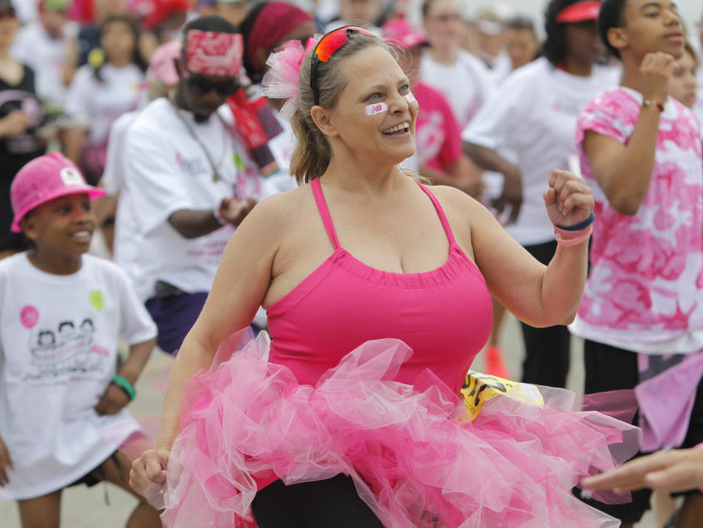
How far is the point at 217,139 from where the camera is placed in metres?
9.85

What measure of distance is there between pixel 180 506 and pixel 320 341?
58 cm

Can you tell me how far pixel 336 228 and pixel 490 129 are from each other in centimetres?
632

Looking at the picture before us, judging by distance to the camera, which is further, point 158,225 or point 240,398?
point 158,225

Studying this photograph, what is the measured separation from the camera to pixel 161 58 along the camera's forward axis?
1307 cm

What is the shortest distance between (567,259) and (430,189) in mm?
716

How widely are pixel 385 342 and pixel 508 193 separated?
656 cm

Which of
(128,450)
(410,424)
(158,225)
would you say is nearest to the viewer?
(410,424)

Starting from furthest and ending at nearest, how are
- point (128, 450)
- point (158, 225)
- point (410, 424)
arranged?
point (158, 225)
point (128, 450)
point (410, 424)

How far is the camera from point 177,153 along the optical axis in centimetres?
957

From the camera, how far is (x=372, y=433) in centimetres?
562

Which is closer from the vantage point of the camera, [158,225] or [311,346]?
[311,346]

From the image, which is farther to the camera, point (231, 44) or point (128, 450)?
point (231, 44)

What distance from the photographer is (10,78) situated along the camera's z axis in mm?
15657

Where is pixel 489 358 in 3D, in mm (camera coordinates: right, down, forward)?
(936, 642, 15111)

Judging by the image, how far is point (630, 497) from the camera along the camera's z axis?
6073 mm

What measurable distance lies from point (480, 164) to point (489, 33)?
1841cm

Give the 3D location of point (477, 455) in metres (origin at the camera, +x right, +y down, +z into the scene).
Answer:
(0.32, 0.48, 5.62)

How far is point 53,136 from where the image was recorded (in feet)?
56.3

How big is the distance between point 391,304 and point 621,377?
117 inches

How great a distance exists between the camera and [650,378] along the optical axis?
8508 mm

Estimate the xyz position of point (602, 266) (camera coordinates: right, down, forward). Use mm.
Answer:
(982, 11, 8681)

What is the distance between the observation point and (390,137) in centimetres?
611
